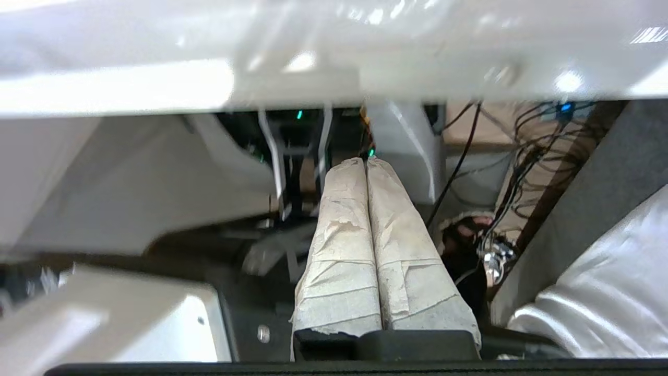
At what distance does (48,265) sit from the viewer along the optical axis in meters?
0.42

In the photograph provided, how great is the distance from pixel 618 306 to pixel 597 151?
31.0 cm

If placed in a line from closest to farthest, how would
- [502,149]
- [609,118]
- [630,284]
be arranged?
[630,284], [609,118], [502,149]

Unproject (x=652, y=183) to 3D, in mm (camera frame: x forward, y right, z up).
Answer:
(510, 486, 10)

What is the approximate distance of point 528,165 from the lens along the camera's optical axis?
0.89 metres

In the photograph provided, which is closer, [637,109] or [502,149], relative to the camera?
[637,109]

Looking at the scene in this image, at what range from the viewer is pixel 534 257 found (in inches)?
39.53

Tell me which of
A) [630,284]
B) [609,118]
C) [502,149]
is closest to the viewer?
[630,284]

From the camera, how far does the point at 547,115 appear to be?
757 millimetres

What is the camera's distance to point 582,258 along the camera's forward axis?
28.13 inches

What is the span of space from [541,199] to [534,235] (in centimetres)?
13.4

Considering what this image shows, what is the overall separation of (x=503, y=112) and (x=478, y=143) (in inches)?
4.47

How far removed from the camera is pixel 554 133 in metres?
0.79

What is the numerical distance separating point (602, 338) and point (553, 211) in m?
0.37

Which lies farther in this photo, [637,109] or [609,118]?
[609,118]

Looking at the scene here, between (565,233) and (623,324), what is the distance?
27.4cm

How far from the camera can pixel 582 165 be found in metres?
0.84

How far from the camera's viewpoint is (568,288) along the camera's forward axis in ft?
2.51

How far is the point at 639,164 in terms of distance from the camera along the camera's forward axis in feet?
1.80

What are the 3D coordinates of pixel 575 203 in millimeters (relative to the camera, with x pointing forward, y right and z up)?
(784, 564, -33)

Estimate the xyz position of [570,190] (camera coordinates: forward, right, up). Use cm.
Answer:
(81.9, 57.7, -0.3)

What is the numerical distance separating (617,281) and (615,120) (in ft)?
1.00
